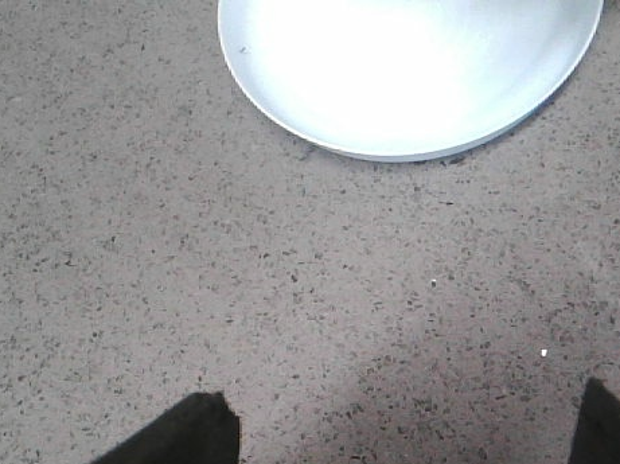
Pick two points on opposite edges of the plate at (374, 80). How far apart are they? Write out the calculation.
True size ≈ 15.0 cm
Edge pixels: (237, 80), (562, 80)
Size in the image = 562 − 237 = 325 px
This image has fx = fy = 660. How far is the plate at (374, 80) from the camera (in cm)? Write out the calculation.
Distance from the camera = focal length × true size ÷ size in the image = 660 × 15.0 ÷ 325 = 30.5 cm
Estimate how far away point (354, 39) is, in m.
0.331
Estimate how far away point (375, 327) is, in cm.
27.9
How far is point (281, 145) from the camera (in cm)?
31.7
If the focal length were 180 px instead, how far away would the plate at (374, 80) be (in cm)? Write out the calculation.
Distance from the camera = focal length × true size ÷ size in the image = 180 × 15.0 ÷ 325 = 8.3 cm
